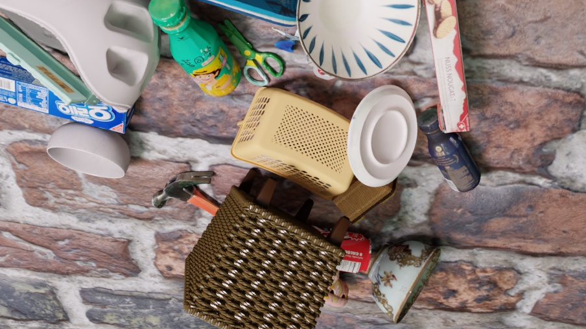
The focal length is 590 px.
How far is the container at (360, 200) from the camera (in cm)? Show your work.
Opposite edges: (346, 216), (397, 178)
Physical size ≈ 11.0 cm
Size in the image = √((397 − 346)² + (216 − 178)²) = 64 px
Distance from the camera = focal length × physical size / size in the image = 590 × 11.0 / 64 = 101.4 cm
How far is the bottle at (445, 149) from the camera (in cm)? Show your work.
Opposite edges: (424, 110), (471, 190)
Physical size ≈ 14.8 cm
Size in the image = √((471 − 424)² + (190 − 110)²) = 93 px
Distance from the camera = focal length × physical size / size in the image = 590 × 14.8 / 93 = 93.9 cm
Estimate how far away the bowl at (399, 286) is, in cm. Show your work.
Opposite edges: (438, 248), (391, 319)
Physical size ≈ 16.1 cm
Size in the image = √((438 − 391)² + (319 − 248)²) = 85 px
Distance from the camera = focal length × physical size / size in the image = 590 × 16.1 / 85 = 111.8 cm
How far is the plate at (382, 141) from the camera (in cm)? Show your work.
Opposite edges: (382, 86), (382, 186)
Physical size ≈ 15.1 cm
Size in the image = 186 − 86 = 100 px
Distance from the camera = focal length × physical size / size in the image = 590 × 15.1 / 100 = 89.1 cm
